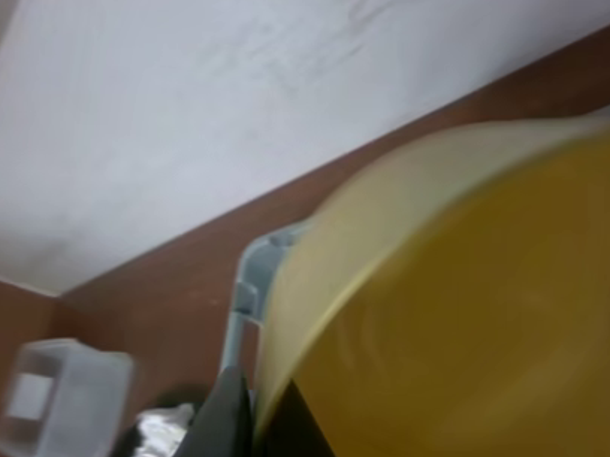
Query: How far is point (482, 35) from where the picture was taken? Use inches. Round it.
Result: Maybe 17 inches.
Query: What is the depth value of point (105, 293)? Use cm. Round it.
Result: 98 centimeters or so.
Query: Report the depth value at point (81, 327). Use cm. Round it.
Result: 100 centimeters or so.
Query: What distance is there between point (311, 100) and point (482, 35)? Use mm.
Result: It comes to 171 millimeters.
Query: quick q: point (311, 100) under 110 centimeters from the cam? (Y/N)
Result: Y.
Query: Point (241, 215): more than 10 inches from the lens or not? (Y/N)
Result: Y.
